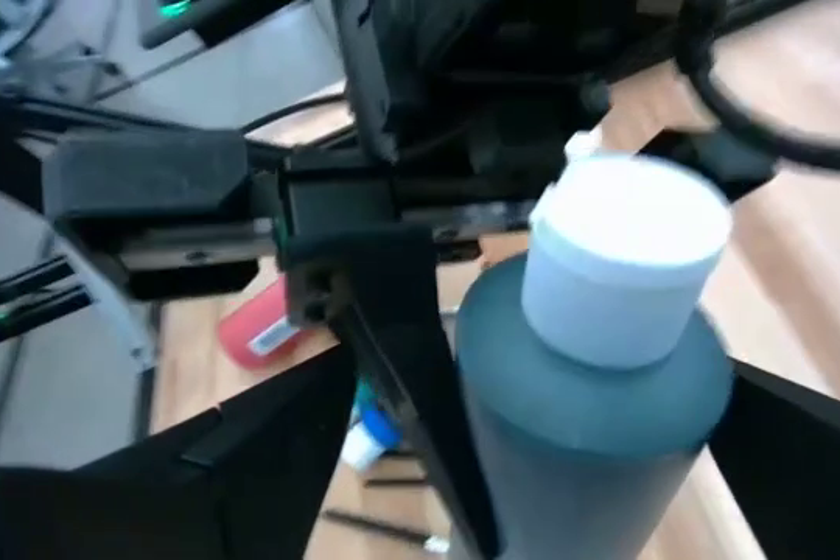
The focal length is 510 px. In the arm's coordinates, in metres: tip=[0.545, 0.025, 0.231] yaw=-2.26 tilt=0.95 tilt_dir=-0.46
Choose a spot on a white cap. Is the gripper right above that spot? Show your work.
White cap: pixel (630, 223)
Spot straight below the gripper: (526, 368)
Gap right in the picture ≈ 0.024 m
Gap up in the picture ≈ 0.002 m
Picture right, in the arm's axes = (cos(yaw), sin(yaw)) = (cos(-2.26), sin(-2.26)) = (-0.636, -0.772)
Picture up, in the arm's axes = (-sin(yaw), cos(yaw)) = (0.772, -0.636)
Move = gap right · picture right + gap up · picture up = 0.024 · (-0.636, -0.772) + 0.002 · (0.772, -0.636) = (-0.014, -0.020) m
New position = tip + move = (0.545, 0.025) + (-0.014, -0.020) = (0.531, 0.005) m
Length of the move = √((-0.014)² + (-0.020)²) = 0.024 m
Lined up (within 0.02 m)? 0.024 ≥ 0.02, so no
